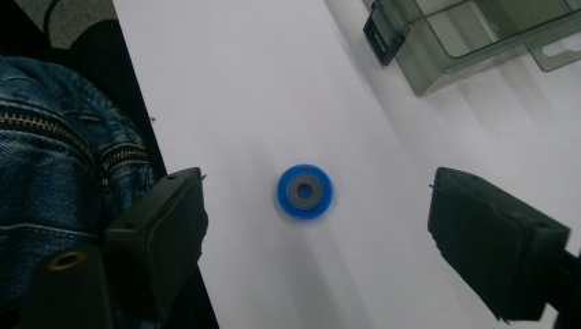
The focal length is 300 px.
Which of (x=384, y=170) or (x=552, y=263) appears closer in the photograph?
(x=552, y=263)

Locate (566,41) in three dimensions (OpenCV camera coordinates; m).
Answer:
(0.133, -0.059, 0.142)

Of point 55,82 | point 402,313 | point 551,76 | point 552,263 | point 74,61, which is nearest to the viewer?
point 552,263

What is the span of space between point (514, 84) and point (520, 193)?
0.213 feet

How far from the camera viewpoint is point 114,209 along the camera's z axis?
0.202 m

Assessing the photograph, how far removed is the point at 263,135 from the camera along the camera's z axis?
0.169 m

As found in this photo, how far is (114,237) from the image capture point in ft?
0.199

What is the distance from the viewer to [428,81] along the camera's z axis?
15.6 cm

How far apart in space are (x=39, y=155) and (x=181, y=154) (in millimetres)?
69

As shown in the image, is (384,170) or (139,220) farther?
(384,170)

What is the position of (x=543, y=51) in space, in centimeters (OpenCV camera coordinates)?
(12.3, -5.5, 14.4)

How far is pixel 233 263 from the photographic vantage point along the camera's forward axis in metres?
0.155

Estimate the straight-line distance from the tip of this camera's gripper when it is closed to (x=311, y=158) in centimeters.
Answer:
5.5

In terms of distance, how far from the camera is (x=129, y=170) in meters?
0.208

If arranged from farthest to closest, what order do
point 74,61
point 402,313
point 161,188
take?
1. point 74,61
2. point 402,313
3. point 161,188

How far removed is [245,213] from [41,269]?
10.6 centimetres

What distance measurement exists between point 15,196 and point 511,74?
0.276m

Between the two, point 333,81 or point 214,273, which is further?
point 333,81

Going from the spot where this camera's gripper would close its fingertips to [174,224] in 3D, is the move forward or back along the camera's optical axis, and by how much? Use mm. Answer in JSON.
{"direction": "back", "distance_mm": 38}

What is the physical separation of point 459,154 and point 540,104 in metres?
0.058

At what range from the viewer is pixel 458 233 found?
0.081 meters

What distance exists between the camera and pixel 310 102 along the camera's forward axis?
17.3cm

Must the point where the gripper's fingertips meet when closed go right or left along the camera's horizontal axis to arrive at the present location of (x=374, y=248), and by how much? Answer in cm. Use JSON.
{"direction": "right", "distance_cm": 3.5}

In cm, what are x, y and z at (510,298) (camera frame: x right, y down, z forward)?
(4.8, 2.9, 6.5)

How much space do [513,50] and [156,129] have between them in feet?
0.625

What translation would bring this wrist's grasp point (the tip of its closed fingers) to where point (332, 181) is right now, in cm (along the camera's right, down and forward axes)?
(1.4, 0.3, 5.1)

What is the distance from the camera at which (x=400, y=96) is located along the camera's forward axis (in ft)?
0.568
